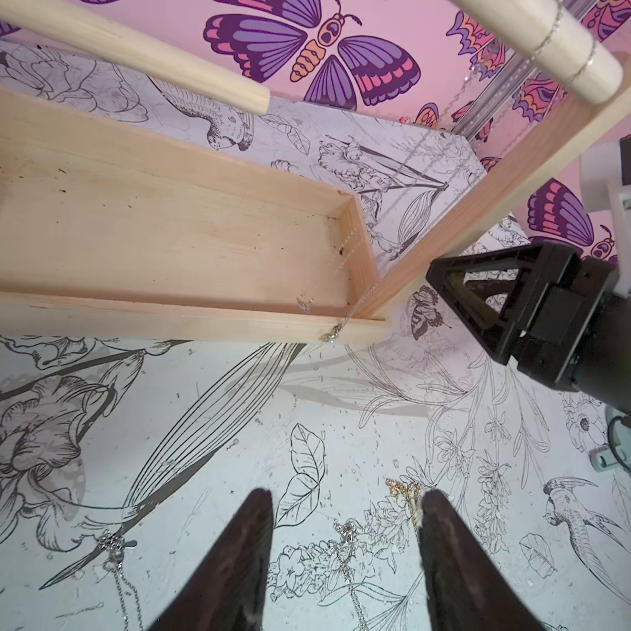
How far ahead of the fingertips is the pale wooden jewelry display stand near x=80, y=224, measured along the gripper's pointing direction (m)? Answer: ~0.19 metres
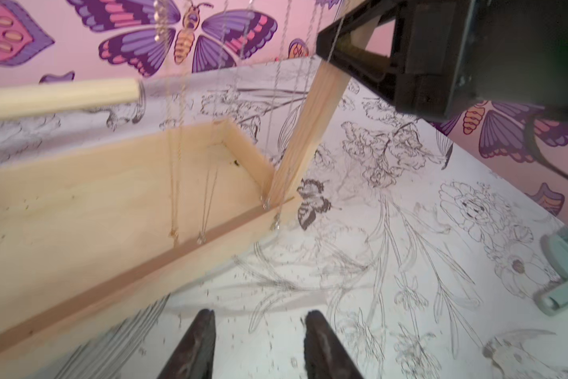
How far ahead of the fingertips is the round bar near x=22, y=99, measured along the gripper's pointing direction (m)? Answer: ~0.08 metres
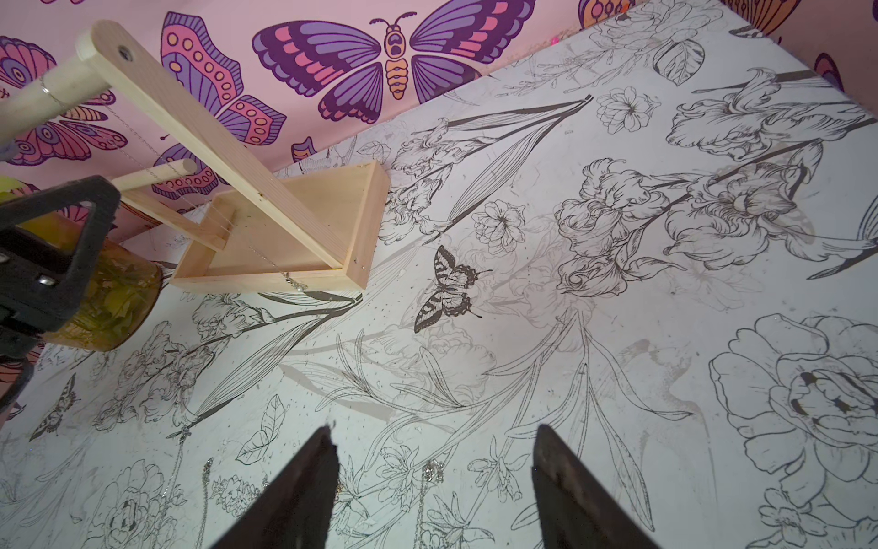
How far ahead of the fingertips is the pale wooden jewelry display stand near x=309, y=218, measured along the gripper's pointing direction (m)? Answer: ~0.21 metres
